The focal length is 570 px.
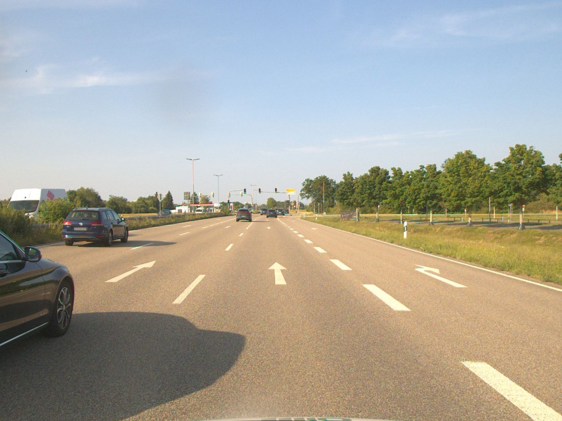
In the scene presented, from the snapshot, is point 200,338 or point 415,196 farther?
point 415,196

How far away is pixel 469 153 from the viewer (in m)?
64.7

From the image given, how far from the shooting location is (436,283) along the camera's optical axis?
1197 centimetres

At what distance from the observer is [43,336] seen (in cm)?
656

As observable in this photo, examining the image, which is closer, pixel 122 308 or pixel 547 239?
pixel 122 308

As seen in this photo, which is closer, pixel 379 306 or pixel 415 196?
pixel 379 306

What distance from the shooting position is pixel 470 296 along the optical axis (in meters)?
10.2

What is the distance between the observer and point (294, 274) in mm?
13290

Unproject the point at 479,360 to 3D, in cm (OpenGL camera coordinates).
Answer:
(202, -145, -579)

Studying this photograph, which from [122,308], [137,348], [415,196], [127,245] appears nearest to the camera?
[137,348]

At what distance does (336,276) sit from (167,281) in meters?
3.82

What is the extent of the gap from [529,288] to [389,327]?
5.34m

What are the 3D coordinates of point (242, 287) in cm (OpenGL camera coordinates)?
(-75, -142, -1092)

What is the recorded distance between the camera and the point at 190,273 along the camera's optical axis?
1328 cm

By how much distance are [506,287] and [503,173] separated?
45.9 meters

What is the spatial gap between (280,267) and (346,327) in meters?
7.46

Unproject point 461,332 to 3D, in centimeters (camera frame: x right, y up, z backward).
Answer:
(228, -147, -720)

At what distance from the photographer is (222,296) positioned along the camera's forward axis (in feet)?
32.2

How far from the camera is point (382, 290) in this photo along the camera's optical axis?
10.8m

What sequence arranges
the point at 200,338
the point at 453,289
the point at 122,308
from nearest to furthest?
the point at 200,338, the point at 122,308, the point at 453,289

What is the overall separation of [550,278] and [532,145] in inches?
1868

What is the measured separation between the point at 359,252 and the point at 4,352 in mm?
15946

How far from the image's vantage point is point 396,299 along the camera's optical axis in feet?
32.0
